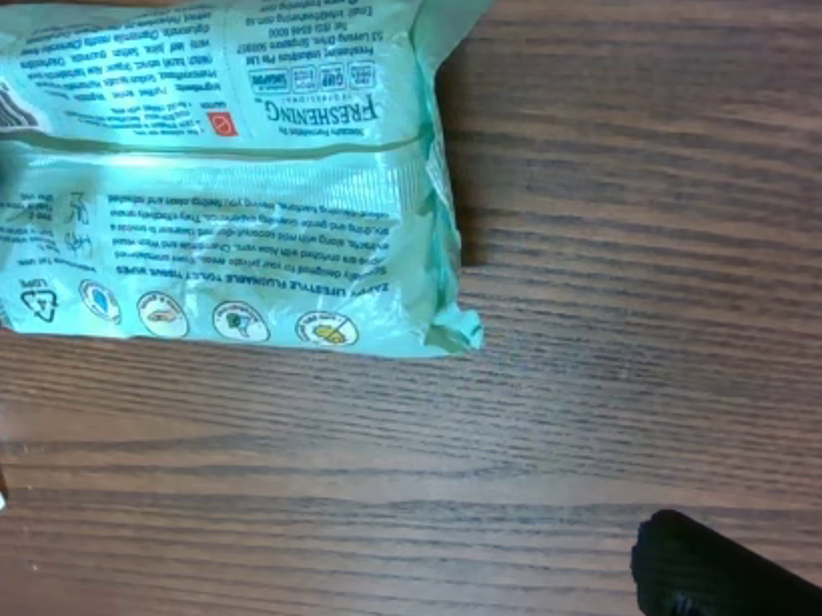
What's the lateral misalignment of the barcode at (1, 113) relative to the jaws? I'd say 6.8 cm left.
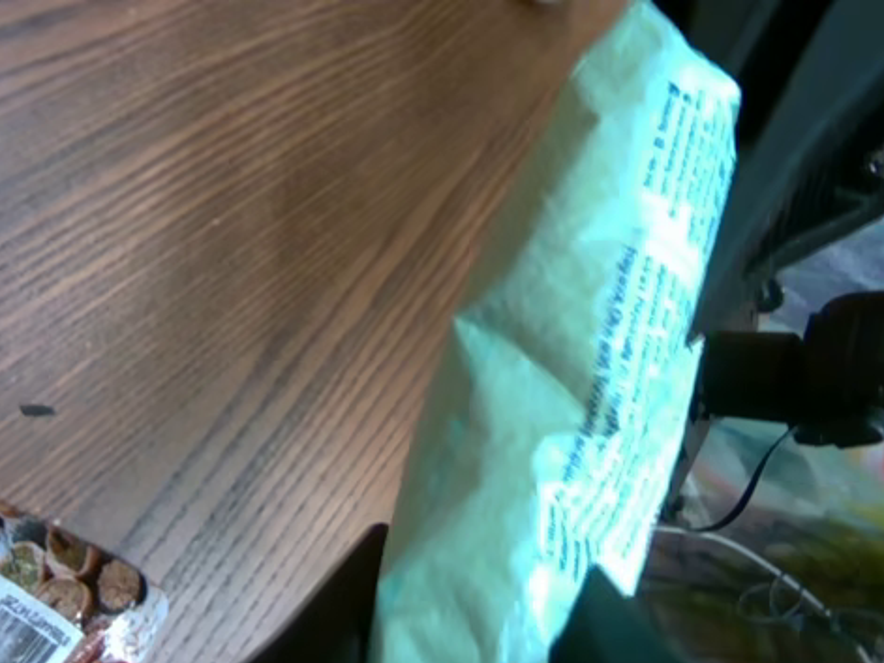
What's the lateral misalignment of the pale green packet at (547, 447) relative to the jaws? I'd say 1.0 cm right.
